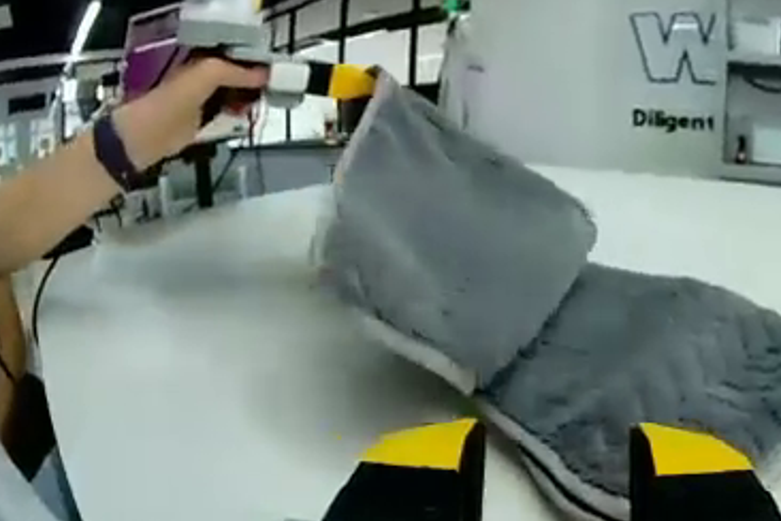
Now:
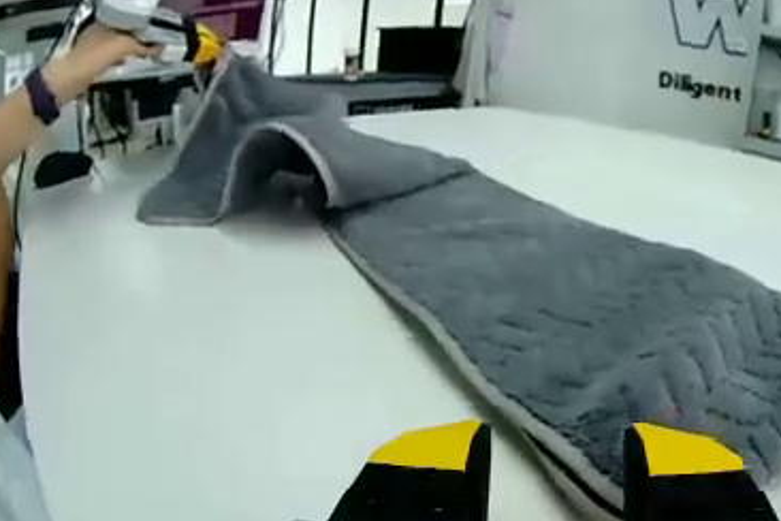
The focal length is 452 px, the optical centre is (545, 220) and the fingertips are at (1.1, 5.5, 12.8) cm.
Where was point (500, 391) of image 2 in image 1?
[493, 408]
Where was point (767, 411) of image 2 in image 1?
[740, 419]
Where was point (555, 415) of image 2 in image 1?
[544, 423]
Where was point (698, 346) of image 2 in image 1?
[677, 363]
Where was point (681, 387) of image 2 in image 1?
[655, 399]
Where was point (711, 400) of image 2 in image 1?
[684, 410]
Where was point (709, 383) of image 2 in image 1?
[683, 395]
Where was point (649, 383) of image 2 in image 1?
[625, 396]
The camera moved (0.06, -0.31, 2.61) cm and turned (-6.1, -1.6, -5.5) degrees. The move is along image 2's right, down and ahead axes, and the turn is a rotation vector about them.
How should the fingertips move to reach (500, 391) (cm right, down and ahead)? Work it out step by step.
Same point in image 1: (493, 408)
Lens distortion: too large to triangulate
Depth by eye ≈ 15.3 cm
Right of the camera ≈ -1.6 cm
Down from the camera ≈ 6.1 cm
From the fingertips = (right, down, depth) - fingertips = (-1.6, 6.1, 15.3) - (1.1, 5.5, 12.8) = (-2.7, 0.6, 2.5) cm
Between the fingers? no
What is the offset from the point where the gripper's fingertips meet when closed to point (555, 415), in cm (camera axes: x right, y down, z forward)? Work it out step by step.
Same point in image 1: (544, 423)
Lens distortion: too large to triangulate
Depth by eye ≈ 13.9 cm
Right of the camera ≈ 0.3 cm
Down from the camera ≈ 6.4 cm
From the fingertips = (right, down, depth) - fingertips = (0.3, 6.4, 13.9) - (1.1, 5.5, 12.8) = (-0.8, 0.9, 1.1) cm
Between the fingers? maybe
